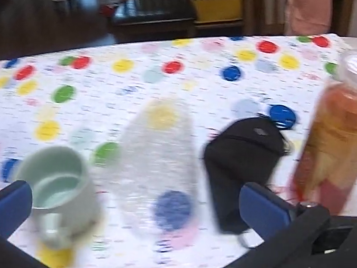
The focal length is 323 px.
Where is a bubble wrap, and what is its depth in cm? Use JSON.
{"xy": [158, 160], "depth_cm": 40.2}
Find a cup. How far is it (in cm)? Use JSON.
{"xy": [57, 189], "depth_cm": 36.2}
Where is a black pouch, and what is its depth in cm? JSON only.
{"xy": [242, 155], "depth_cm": 34.8}
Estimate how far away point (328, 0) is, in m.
0.892
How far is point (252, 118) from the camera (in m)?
0.416
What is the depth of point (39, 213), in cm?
28.1
